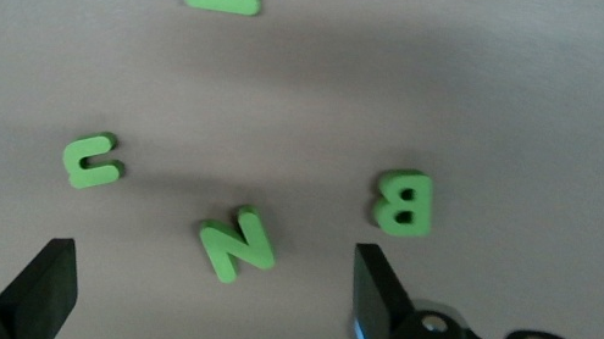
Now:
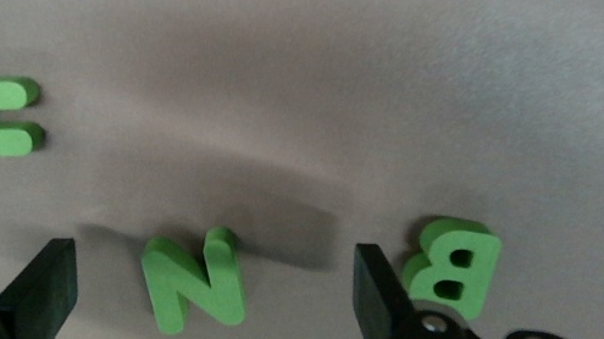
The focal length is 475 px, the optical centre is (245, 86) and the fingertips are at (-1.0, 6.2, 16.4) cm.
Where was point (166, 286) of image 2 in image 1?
[219, 250]
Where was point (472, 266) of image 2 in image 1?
[416, 199]
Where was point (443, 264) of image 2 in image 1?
[397, 200]
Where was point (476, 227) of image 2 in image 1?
[413, 172]
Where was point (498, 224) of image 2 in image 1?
[427, 168]
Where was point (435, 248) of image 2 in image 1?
[389, 191]
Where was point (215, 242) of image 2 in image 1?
[245, 214]
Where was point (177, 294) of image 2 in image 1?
[227, 254]
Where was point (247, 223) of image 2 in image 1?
[263, 197]
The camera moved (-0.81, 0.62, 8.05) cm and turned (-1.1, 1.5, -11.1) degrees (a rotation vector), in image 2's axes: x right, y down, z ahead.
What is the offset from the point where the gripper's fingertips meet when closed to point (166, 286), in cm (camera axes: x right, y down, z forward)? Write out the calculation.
Same point in image 1: (219, 250)
Lens distortion: small
With the camera's turn undone = (219, 250) rotated by (1.1, -1.5, 11.1) degrees = (177, 231)
Parallax in y = 231 − 286 = -55 px
Pixels from centre = 231 − 86 = 145 px
Depth = (focal length × move down − pixels from centre × move ahead) ÷ parallax = (475 × 0.62 − 145 × 8.05) ÷ (-55) = (294.5 − 1167.25) ÷ (-55) = -872.75 ÷ (-55) = 15.9 cm
Right of the camera = (x − centre x) × depth ÷ focal length = (166 − 245) × 15.9 ÷ 475 = -2.6 cm
Down from the camera = (y − centre y) × depth ÷ focal length = (286 − 86) × 15.9 ÷ 475 = 6.7 cm
Offset = (right, down, depth) − fingertips = (-2.6, 6.7, 15.9) − (-1.0, 6.2, 16.4) = (-1.6, 0.5, -0.5) cm
Between the fingers? yes
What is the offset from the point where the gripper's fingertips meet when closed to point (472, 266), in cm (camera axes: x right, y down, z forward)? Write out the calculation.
Same point in image 1: (416, 199)
Lens distortion: small
With the camera's turn undone = (416, 199) rotated by (1.1, -1.5, 11.1) degrees = (378, 218)
Parallax in x = 378 − 472 = -94 px
Pixels from centre = 378 − 245 = 133 px
Depth = (focal length × move right − pixels from centre × move ahead) ÷ parallax = (475 × (-0.81) − 133 × 8.05) ÷ (-94) = (-384.75 − 1070.65) ÷ (-94) = -1455.4 ÷ (-94) = 15.5 cm
Right of the camera = (x − centre x) × depth ÷ focal length = (472 − 245) × 15.5 ÷ 475 = 7.4 cm
Down from the camera = (y − centre y) × depth ÷ focal length = (266 − 86) × 15.5 ÷ 475 = 5.9 cm
Offset = (right, down, depth) − fingertips = (7.4, 5.9, 15.5) − (-1.0, 6.2, 16.4) = (8.4, -0.3, -0.9) cm
Between the fingers? no
